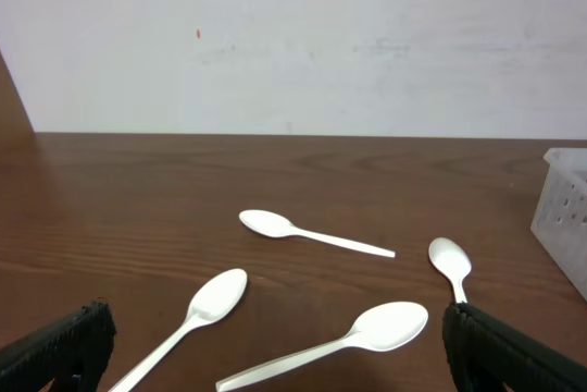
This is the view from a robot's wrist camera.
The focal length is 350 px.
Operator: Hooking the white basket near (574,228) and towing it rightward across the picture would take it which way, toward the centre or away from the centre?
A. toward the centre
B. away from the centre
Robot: B.
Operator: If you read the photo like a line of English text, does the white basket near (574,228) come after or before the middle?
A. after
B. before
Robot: A.
